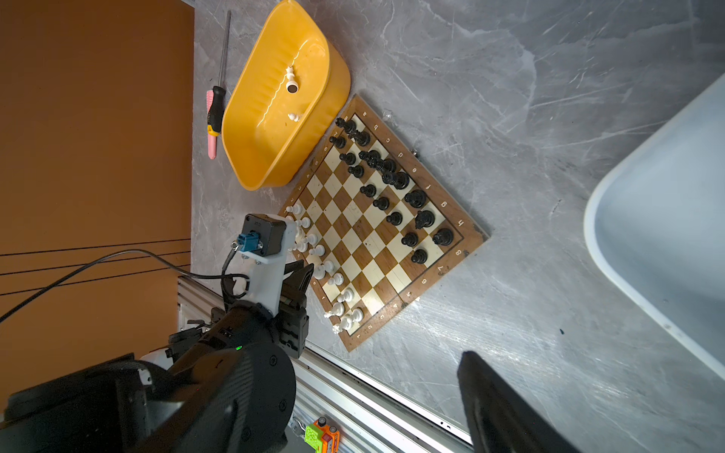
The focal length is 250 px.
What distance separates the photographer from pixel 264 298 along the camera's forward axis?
257 millimetres

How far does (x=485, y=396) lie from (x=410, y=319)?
258mm

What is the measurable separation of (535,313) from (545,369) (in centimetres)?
5.0

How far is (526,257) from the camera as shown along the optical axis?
24.9 centimetres

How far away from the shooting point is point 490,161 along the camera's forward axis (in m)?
0.27

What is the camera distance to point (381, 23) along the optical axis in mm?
336

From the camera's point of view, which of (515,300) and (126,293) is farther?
(126,293)

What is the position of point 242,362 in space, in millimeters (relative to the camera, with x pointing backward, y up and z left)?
(-89, -47, 39)

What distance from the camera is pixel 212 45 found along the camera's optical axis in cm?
59.2

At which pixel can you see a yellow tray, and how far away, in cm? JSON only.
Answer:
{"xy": [251, 157], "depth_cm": 47.2}

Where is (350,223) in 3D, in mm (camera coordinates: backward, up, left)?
(-353, -5, 5)

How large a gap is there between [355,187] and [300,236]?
0.418 feet

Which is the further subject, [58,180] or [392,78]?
[58,180]

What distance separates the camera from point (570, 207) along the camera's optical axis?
9.02 inches

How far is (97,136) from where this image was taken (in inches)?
22.39

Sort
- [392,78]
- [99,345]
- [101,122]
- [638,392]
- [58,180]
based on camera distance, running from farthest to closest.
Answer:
[99,345], [101,122], [58,180], [392,78], [638,392]

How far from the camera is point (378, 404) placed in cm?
35.7

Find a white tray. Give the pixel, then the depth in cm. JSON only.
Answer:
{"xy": [647, 243], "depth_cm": 20.0}

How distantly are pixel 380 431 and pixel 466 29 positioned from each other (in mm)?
484
